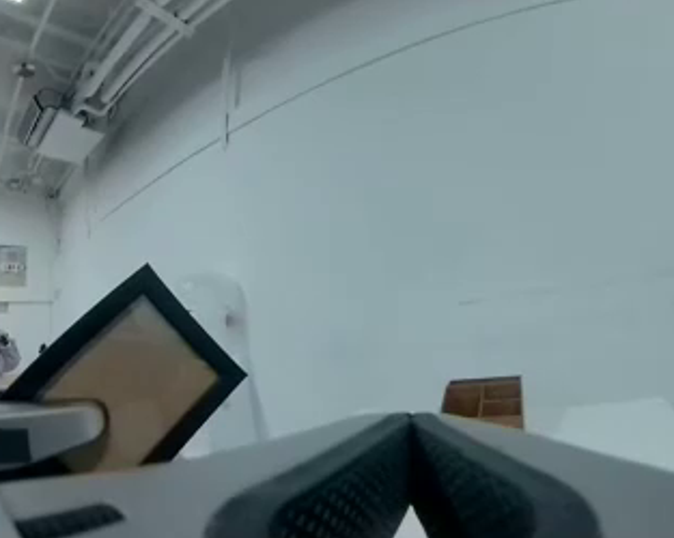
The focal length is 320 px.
### Tell me the depth offset from point (597, 214) to point (302, 156). (in feet) Round it. Just the number.
2

### Tell me which of point (586, 46) and point (147, 162) is more distant from the lens.
point (147, 162)

### How far from the camera would you say point (386, 209) is, in feet? Round it. Just the number.
4

### Along the viewing direction, how far away is point (115, 128), in feet? Round it. Just the number.
11

